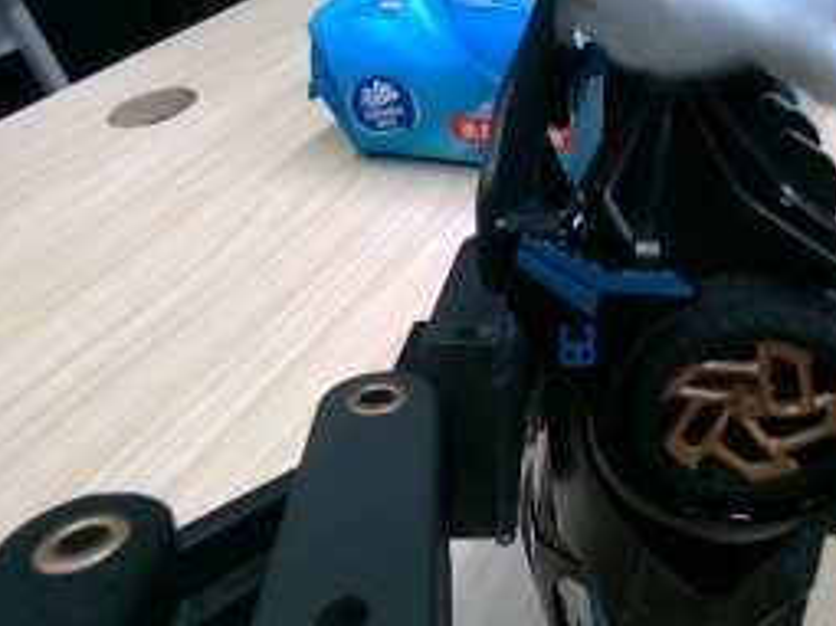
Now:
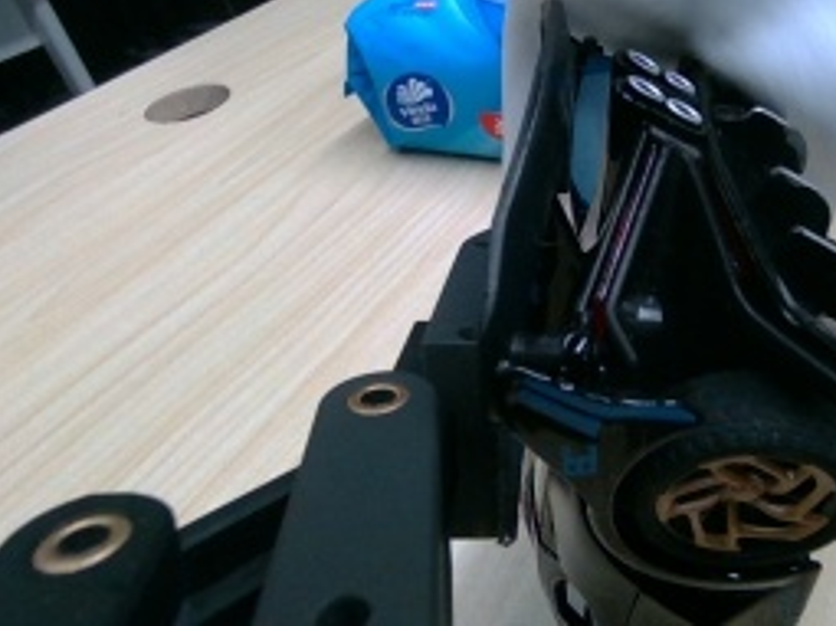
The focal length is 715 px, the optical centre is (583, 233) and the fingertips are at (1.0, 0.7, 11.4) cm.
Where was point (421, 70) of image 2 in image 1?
[386, 72]
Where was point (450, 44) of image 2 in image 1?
[415, 45]
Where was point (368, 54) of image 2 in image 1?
[332, 56]
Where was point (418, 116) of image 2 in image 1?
[383, 119]
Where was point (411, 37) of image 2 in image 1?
[375, 39]
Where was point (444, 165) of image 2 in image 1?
[411, 169]
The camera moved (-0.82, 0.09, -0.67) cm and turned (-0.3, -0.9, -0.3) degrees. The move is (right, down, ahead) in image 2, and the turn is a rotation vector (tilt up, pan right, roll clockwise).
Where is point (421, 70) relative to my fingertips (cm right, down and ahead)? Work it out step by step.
In image 1: (386, 72)
Lens distortion: small
With the camera's turn undone = (386, 72) rotated by (0.3, 0.9, 0.3) degrees = (399, 68)
Parallax in x = 399 - 421 = -22 px
Pixels from centre = 399 - 583 = -184 px
Depth = (focal length * move right - pixels from centre * move ahead) / parallax = (715 * (-0.82) - (-184) * (-0.67)) / (-22) = (-586.3 - 123.28) / (-22) = -709.58 / (-22) = 32.3 cm
Right of the camera = (x - centre x) * depth / focal length = (421 - 583) * 32.3 / 715 = -7.3 cm
Down from the camera = (y - centre y) * depth / focal length = (70 - 233) * 32.3 / 715 = -7.4 cm
From the fingertips = (right, down, depth) - fingertips = (-7.3, -7.4, 32.3) - (1.0, 0.7, 11.4) = (-8.3, -8.1, 20.9) cm
Between the fingers? no
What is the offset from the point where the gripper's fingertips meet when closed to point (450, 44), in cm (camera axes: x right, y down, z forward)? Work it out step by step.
In image 1: (415, 45)
Lens distortion: small
With the camera's turn undone = (415, 45) rotated by (0.3, 0.9, 0.3) degrees = (428, 41)
Parallax in x = 428 - 450 = -22 px
Pixels from centre = 428 - 583 = -155 px
Depth = (focal length * move right - pixels from centre * move ahead) / parallax = (715 * (-0.82) - (-155) * (-0.67)) / (-22) = (-586.3 - 103.85) / (-22) = -690.15 / (-22) = 31.4 cm
Right of the camera = (x - centre x) * depth / focal length = (450 - 583) * 31.4 / 715 = -5.8 cm
Down from the camera = (y - centre y) * depth / focal length = (44 - 233) * 31.4 / 715 = -8.3 cm
From the fingertips = (right, down, depth) - fingertips = (-5.8, -8.3, 31.4) - (1.0, 0.7, 11.4) = (-6.8, -9.0, 20.0) cm
Between the fingers? no
